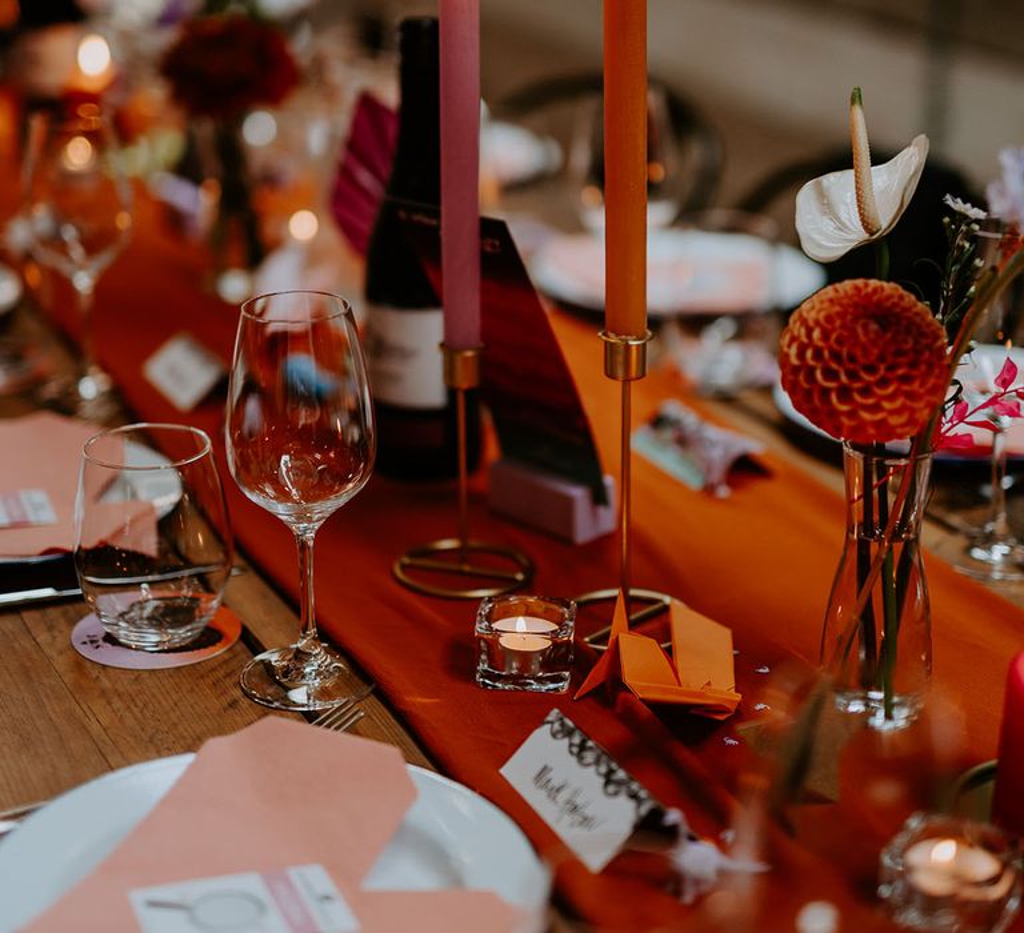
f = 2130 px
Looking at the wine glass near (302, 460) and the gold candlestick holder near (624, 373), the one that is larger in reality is the wine glass.
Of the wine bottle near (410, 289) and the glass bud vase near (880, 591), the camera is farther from the wine bottle.
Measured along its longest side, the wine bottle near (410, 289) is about 11.9 in.
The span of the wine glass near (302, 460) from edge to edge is 2.9 in.
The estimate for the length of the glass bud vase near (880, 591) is 5.4 in.
